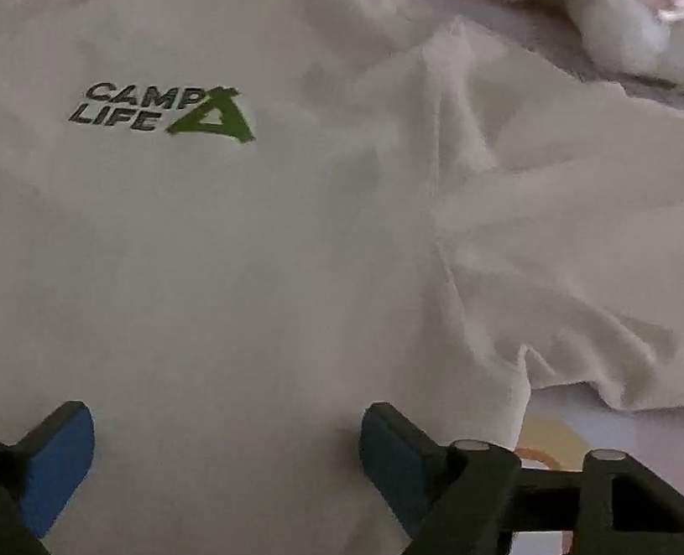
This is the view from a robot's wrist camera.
Please tell me the depth of the spot at x=503, y=417 as seen from the camera. Measure in centimetres.
16.1
Depth ordering question: the spot at x=375, y=19 in front of the spot at x=660, y=282 relative to the camera?
No.
Pick the nearer of the spot at x=518, y=146 and the spot at x=658, y=491.
spot at x=658, y=491
